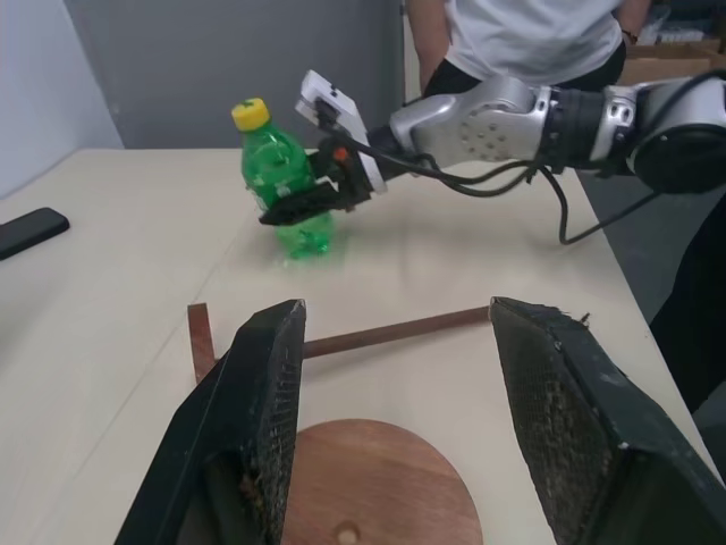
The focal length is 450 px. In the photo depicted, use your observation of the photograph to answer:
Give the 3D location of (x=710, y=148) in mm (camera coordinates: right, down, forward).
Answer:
(231, -84, 293)

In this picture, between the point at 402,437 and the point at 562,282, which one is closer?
the point at 402,437

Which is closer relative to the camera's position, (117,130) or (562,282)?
(562,282)

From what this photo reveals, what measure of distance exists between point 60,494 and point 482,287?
0.363m

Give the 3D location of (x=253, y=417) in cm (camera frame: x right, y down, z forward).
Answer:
(-1.5, 2.0, 6.3)

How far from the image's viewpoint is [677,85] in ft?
1.015

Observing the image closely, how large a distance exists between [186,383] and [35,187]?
55.4 centimetres

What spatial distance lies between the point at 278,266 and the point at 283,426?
407 millimetres

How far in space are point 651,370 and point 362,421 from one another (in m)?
0.216

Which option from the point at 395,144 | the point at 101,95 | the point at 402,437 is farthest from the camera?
the point at 101,95

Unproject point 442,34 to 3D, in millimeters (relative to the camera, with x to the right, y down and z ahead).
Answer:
(161, -482, 893)

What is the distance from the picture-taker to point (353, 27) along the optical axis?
2.897 feet

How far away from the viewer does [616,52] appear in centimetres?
91.0

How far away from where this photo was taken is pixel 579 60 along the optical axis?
89.7cm

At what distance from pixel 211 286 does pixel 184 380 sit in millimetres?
121

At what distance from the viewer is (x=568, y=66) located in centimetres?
90.1

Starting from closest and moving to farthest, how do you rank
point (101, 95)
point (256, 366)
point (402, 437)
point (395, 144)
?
point (256, 366) < point (402, 437) < point (395, 144) < point (101, 95)

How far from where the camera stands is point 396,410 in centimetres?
32.3

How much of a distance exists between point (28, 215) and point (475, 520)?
2.125 ft

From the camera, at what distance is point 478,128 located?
1.158ft

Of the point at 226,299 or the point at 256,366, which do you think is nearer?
the point at 256,366

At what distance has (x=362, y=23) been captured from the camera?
2.906 feet

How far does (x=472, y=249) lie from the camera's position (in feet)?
1.524
